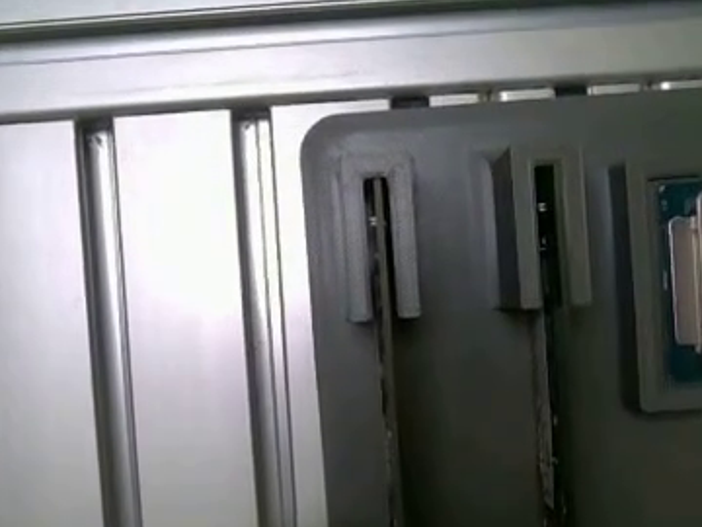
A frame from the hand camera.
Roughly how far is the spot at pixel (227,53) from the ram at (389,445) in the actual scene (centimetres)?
roughly 10.3 centimetres
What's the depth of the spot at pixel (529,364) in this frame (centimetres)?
roughly 18.1 centimetres
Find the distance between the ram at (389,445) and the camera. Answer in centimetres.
roughly 17.2 centimetres
